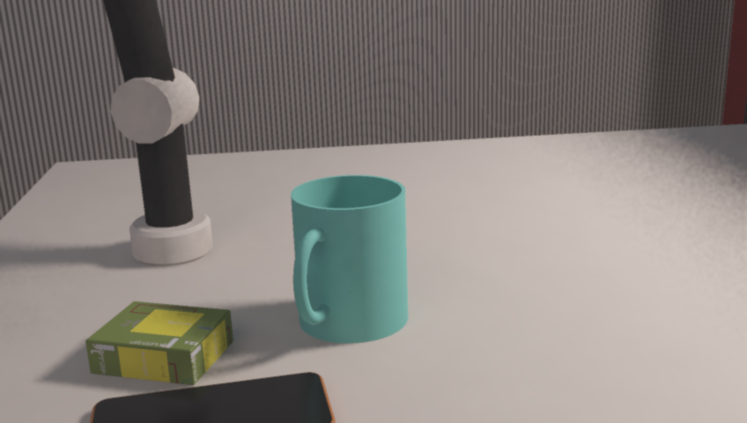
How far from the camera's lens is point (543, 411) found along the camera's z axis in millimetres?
571

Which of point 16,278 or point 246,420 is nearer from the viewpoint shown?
point 246,420

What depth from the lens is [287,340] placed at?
2.227 feet

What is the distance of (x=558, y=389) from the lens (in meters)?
0.595

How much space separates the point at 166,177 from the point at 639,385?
0.470 meters

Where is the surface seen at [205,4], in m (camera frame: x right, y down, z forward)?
(-0.512, -0.630, 2.620)

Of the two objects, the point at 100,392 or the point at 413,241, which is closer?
the point at 100,392

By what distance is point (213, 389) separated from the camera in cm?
59.6

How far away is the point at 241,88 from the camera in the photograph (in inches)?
107.39

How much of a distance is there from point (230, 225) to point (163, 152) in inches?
6.06

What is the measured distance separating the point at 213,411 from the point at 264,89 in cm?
225.5

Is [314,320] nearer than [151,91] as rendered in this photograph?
Yes

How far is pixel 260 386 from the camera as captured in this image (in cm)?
59.7

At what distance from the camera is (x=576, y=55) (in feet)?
9.903

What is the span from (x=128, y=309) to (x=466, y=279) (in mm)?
297

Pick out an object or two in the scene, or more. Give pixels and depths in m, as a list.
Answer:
- box (160, 342): 0.621 m

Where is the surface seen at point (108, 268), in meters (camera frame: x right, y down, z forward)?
(-0.257, 0.055, 0.835)

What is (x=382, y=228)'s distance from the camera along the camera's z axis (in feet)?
2.129
